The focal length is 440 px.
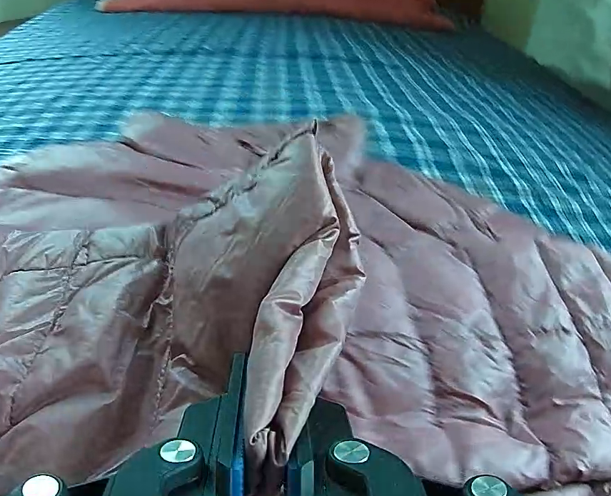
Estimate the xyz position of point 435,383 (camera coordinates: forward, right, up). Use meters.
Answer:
(0.201, 0.063, -0.064)

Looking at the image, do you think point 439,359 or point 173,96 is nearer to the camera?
point 439,359

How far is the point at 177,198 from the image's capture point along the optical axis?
0.278 meters

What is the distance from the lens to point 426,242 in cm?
28.6

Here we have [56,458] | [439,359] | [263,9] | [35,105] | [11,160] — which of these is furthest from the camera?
[263,9]

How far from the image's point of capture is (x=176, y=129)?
35.2 cm

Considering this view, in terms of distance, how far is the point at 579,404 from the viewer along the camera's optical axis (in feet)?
0.645

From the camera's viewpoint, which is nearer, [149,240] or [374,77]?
[149,240]

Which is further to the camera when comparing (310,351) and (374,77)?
(374,77)

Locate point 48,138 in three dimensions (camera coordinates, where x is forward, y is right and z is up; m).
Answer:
(0.388, -0.260, 0.115)

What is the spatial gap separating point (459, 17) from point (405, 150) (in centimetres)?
141.3

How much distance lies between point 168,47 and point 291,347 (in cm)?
74.3

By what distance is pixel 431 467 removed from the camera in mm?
166

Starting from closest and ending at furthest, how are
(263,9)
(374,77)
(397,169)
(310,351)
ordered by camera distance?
(310,351), (397,169), (374,77), (263,9)

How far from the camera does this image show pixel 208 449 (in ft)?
0.249

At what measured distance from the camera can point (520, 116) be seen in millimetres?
630

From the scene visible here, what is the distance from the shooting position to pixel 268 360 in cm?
9.5

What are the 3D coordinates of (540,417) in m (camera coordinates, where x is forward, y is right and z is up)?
(0.190, 0.121, -0.083)

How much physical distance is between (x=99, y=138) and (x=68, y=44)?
513 mm

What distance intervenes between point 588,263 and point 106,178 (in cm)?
35.8

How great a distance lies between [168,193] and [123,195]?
0.030 meters

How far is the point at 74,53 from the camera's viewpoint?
66.0 centimetres

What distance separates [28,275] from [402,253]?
218 millimetres
